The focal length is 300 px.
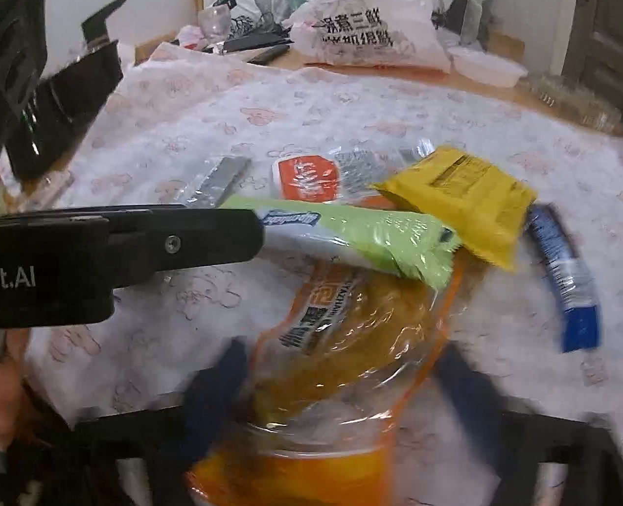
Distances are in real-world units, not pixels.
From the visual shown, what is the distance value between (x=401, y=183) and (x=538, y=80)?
44.2 cm

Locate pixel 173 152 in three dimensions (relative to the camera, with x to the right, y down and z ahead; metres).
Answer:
(-0.134, -0.097, 0.258)

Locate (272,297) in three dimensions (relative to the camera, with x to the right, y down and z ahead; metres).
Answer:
(-0.019, 0.021, 0.145)

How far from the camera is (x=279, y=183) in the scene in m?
0.199

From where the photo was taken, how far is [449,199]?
5.22 inches

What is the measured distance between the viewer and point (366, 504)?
0.254 ft

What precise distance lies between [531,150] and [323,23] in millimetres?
326

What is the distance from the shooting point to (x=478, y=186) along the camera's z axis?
143mm

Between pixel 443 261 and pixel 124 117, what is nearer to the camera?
pixel 443 261

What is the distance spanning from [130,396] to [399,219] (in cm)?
14.8

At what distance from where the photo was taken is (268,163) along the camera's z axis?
0.737ft

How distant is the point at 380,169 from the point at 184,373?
174mm

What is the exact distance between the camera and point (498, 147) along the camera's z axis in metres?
0.226

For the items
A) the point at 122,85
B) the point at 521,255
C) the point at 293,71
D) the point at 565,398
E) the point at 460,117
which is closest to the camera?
the point at 565,398

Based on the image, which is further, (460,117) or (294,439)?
(460,117)

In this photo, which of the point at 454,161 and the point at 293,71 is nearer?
the point at 454,161

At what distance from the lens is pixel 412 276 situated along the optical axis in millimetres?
105

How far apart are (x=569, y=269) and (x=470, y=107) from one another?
24.8cm

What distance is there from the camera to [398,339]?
11.6 cm

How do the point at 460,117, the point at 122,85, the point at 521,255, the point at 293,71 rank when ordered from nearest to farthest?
the point at 521,255 < the point at 460,117 < the point at 122,85 < the point at 293,71

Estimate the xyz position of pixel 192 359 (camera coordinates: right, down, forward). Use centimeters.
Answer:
(-5.6, 4.8, 12.6)

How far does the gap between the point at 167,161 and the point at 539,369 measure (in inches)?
12.22

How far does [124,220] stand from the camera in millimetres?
67
